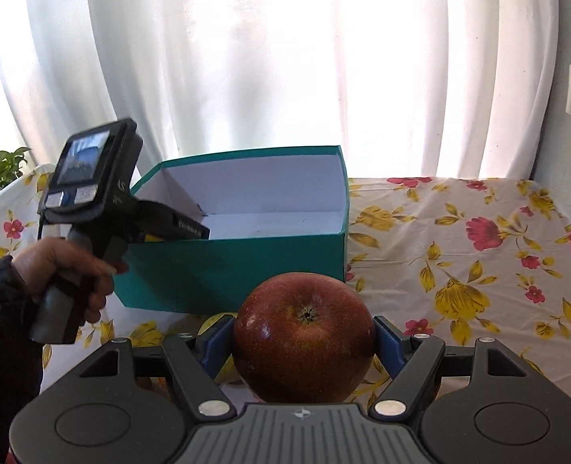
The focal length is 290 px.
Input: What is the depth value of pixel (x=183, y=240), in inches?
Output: 10.1 in
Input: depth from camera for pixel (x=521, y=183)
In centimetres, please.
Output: 45.3 cm
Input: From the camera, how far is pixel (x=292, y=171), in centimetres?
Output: 42.5 cm
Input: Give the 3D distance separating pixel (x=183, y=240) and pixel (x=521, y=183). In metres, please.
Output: 0.603 m
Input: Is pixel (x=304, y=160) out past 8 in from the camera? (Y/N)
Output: Y
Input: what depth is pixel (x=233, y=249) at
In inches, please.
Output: 9.9 in
